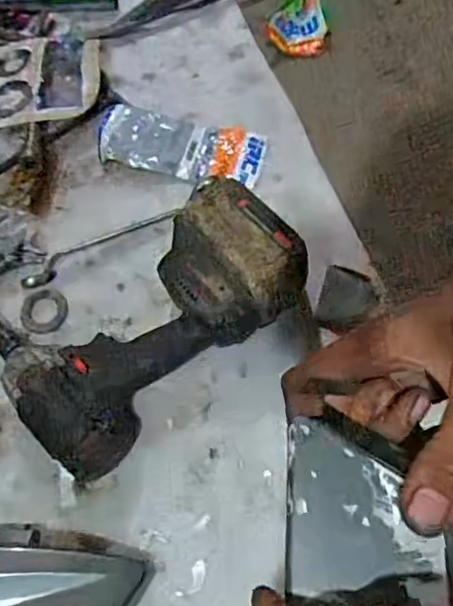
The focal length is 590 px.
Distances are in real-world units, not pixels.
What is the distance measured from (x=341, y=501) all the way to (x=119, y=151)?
475mm

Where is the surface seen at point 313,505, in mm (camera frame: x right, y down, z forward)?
(37, 86, 249)

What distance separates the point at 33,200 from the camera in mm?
612

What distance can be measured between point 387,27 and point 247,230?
1.235 feet

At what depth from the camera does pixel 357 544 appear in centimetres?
24.1

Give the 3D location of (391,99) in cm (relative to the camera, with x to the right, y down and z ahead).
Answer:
(18.5, -22.9, 67.8)

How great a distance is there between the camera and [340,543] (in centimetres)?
24.1

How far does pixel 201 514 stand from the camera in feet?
1.503

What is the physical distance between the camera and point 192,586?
0.432m

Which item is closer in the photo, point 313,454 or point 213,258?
point 313,454

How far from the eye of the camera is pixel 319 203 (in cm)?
60.6

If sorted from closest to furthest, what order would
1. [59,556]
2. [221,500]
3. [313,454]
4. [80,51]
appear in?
[313,454], [59,556], [221,500], [80,51]

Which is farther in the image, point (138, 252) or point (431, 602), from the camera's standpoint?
point (138, 252)

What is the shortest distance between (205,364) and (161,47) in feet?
1.356

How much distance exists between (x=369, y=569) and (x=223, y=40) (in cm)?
64.0

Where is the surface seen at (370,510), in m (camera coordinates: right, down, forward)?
(0.061, 0.088, 0.246)

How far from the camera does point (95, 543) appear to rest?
45.4 cm

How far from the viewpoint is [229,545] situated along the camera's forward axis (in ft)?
1.465

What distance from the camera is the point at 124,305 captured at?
0.560m

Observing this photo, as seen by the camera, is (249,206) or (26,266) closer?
(249,206)

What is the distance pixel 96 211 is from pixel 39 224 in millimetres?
60

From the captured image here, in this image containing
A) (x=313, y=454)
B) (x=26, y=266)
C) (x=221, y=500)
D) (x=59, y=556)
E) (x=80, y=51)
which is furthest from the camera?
(x=80, y=51)

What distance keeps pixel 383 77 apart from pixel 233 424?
1.451 feet
